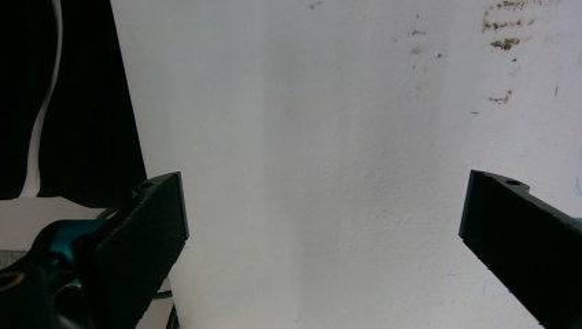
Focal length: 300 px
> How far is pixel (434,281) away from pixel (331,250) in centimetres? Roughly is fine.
9
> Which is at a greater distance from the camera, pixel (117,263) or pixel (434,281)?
pixel (434,281)
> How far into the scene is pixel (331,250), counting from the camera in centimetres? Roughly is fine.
23
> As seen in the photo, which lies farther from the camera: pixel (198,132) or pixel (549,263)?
pixel (198,132)
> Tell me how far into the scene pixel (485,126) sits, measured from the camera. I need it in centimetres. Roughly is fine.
20
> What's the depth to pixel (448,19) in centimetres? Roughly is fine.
18
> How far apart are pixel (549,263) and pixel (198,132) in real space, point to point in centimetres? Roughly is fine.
18
